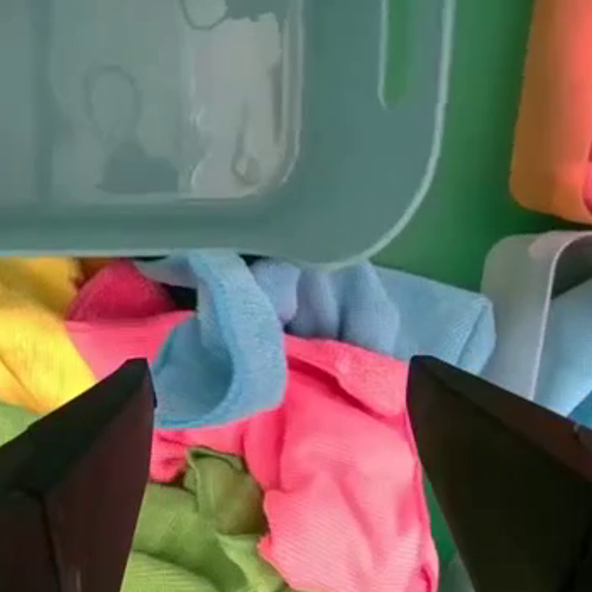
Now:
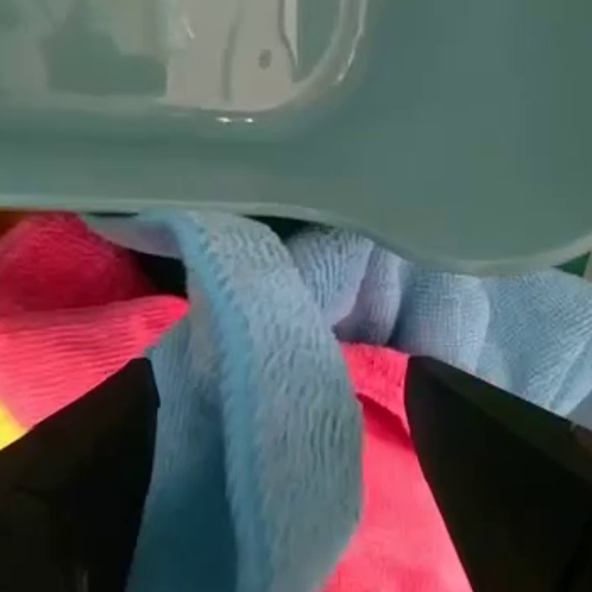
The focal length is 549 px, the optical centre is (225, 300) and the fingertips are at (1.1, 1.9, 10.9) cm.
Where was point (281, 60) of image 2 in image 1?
[250, 168]
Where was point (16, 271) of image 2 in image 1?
[97, 300]
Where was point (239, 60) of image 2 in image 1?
[225, 170]
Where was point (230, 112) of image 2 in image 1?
[220, 199]
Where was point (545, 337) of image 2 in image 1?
[444, 331]
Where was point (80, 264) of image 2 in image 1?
[134, 295]
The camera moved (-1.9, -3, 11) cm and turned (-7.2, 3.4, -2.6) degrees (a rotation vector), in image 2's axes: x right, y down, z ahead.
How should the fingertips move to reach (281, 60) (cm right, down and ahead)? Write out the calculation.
Same point in image 1: (250, 168)
Lens distortion: small
Corrected for the turn = (250, 168) rotated by (7.2, -3.4, 2.6) degrees = (226, 93)
Parallax in x = 226 - 281 = -55 px
Pixels from centre = 226 - 225 = 1 px
Depth = (focal length × move right - pixels from centre × move ahead) / parallax = (549 × (-1.9) - 1 × 11) / (-55) = (-1043.1 - 11) / (-55) = -1054.1 / (-55) = 19.2 cm
Right of the camera = (x - centre x) × depth / focal length = (281 - 225) × 19.2 / 549 = 2.0 cm
Down from the camera = (y - centre y) × depth / focal length = (60 - 300) × 19.2 / 549 = -8.4 cm
Offset = (right, down, depth) - fingertips = (2.0, -8.4, 19.2) - (1.1, 1.9, 10.9) = (0.9, -10.3, 8.3) cm
Would the fingertips close on that exact spot? no
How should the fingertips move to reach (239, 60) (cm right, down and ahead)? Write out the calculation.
Same point in image 1: (225, 170)
Lens distortion: small
Corrected for the turn = (225, 170) rotated by (7.2, -3.4, 2.6) degrees = (199, 94)
Parallax in x = 199 - 239 = -40 px
Pixels from centre = 199 - 225 = -26 px
Depth = (focal length × move right - pixels from centre × move ahead) / parallax = (549 × (-1.9) - (-26) × 11) / (-40) = (-1043.1 - (-286)) / (-40) = -757.1 / (-40) = 18.9 cm
Right of the camera = (x - centre x) × depth / focal length = (239 - 225) × 18.9 / 549 = 0.5 cm
Down from the camera = (y - centre y) × depth / focal length = (60 - 300) × 18.9 / 549 = -8.3 cm
Offset = (right, down, depth) - fingertips = (0.5, -8.3, 18.9) - (1.1, 1.9, 10.9) = (-0.6, -10.2, 8.0) cm
Would the fingertips close on that exact spot? no
